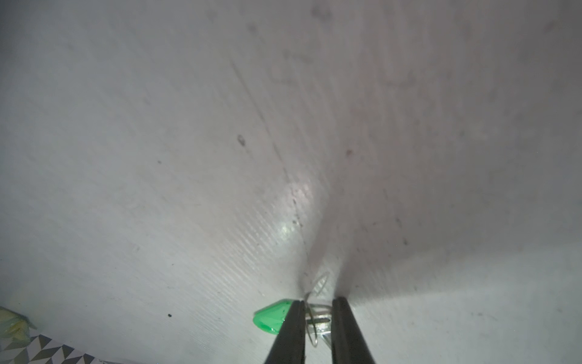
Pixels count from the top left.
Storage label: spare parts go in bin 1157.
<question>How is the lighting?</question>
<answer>It is rather dim and uneven, with darker corners and soft shadows on the pale surface.</answer>
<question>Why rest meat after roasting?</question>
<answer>Resting helps the meat keep more of its juices when it is cut.</answer>
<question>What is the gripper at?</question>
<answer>Its dark fingers are at a small bright green object with a shiny metallic part.</answer>
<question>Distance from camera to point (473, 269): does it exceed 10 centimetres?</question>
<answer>no</answer>
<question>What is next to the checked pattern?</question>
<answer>A yellow-green object</answer>
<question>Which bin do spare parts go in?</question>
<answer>Bin 1157</answer>
